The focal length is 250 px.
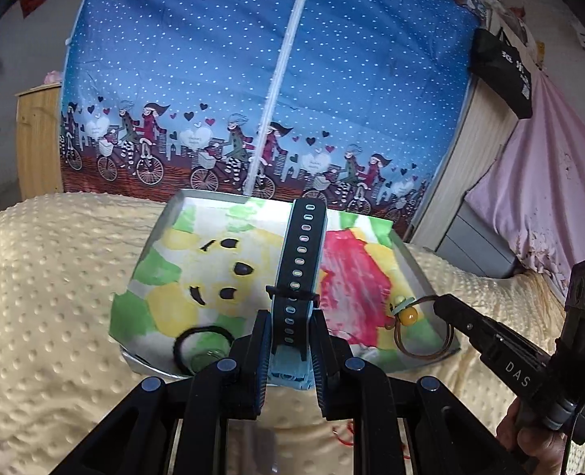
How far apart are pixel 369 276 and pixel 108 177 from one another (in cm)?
85.8

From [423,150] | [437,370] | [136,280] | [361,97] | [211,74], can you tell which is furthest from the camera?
[423,150]

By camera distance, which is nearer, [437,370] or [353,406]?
[353,406]

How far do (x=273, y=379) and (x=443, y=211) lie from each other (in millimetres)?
1277

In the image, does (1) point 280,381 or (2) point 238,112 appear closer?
(1) point 280,381

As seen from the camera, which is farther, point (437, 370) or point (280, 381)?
point (437, 370)

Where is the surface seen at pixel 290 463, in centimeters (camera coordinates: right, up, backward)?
(-0.1, -16.6, -12.7)

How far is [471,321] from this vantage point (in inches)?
5.66

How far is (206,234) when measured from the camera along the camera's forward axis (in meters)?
0.31

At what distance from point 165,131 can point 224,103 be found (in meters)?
0.20

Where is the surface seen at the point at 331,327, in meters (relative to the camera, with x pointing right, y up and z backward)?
(0.042, -0.095, -0.250)

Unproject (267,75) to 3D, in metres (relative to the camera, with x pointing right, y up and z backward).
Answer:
(-0.072, 0.480, -0.621)

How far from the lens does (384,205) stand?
0.92 meters

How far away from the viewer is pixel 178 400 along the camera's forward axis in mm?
59

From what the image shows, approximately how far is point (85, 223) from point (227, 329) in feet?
0.80

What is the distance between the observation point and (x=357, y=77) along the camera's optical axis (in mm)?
656

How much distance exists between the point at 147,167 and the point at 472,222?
4.631 feet

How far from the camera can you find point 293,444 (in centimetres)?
14.2

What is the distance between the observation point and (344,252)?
0.36 m

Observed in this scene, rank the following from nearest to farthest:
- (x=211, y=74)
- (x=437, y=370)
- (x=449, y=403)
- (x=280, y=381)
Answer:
(x=449, y=403)
(x=280, y=381)
(x=437, y=370)
(x=211, y=74)

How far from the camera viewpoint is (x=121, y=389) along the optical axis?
0.434 ft

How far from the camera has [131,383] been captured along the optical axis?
5.56 inches

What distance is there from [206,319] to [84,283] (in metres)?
0.14
